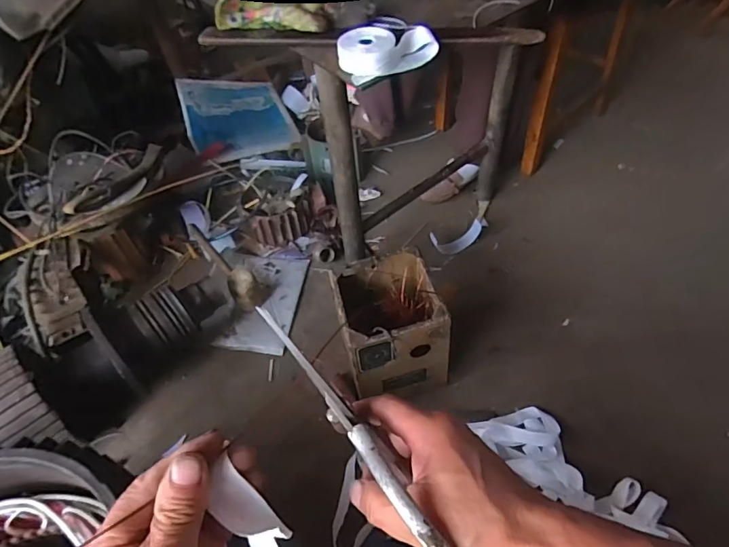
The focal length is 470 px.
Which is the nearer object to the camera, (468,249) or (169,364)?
(169,364)

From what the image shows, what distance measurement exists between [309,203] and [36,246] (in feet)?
2.09

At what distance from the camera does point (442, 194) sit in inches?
53.20

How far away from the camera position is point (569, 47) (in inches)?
53.49

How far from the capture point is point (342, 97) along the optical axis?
0.78 meters

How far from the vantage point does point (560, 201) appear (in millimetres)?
1442

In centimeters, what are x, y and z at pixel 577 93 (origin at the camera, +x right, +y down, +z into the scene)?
(65.0, -55.1, 144.4)

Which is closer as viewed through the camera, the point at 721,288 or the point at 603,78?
the point at 721,288

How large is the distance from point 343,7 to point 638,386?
0.97 m

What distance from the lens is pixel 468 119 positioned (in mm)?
1238

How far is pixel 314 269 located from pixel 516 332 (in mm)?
531

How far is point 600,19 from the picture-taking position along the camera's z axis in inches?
51.99

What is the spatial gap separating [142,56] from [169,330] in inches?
52.59

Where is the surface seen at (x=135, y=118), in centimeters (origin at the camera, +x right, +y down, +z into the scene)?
(-77.8, -52.7, 160.5)

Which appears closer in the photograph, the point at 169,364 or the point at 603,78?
the point at 169,364

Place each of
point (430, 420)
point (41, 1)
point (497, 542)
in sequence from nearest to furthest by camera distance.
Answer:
point (497, 542)
point (430, 420)
point (41, 1)

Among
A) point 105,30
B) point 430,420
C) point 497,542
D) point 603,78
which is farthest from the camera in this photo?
point 105,30

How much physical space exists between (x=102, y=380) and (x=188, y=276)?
394mm

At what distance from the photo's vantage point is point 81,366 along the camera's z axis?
3.120 feet

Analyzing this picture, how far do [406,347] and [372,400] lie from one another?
548 millimetres

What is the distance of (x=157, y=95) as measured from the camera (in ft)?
5.50

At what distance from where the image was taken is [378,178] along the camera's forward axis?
1.49 meters

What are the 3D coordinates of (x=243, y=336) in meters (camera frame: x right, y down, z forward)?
(-0.287, 0.150, 1.119)
